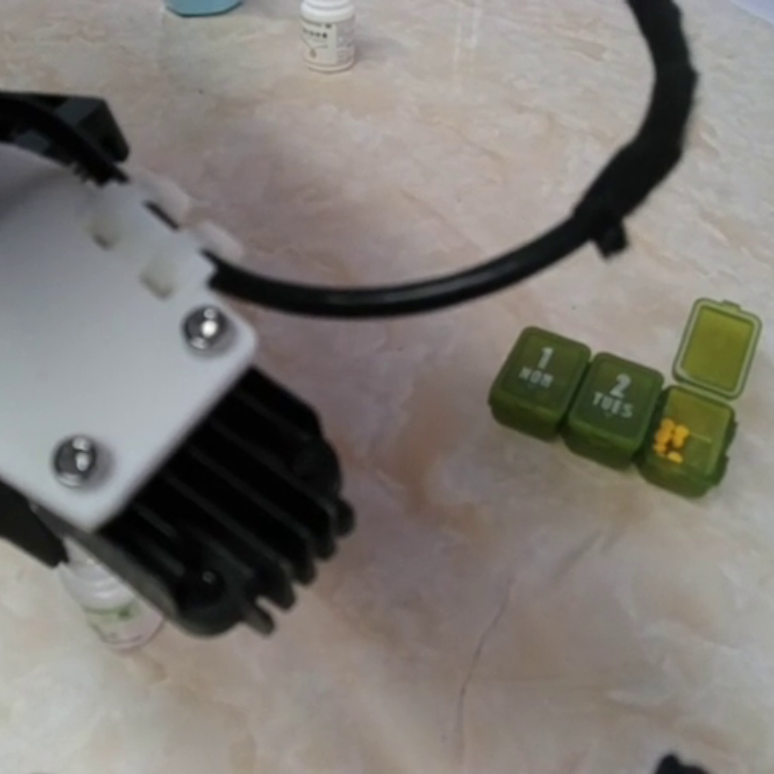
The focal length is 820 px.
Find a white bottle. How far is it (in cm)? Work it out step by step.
Position in the image: (337, 60)
Edge pixels: (302, 36), (353, 36)
Apparent span = 353 - 302 = 51 px
Actual span ≈ 3.2 cm
Distance from the camera = focal length × actual span / apparent span = 820 × 3.2 / 51 = 51.5 cm
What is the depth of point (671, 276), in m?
0.376
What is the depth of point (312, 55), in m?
0.494
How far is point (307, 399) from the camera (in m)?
0.323
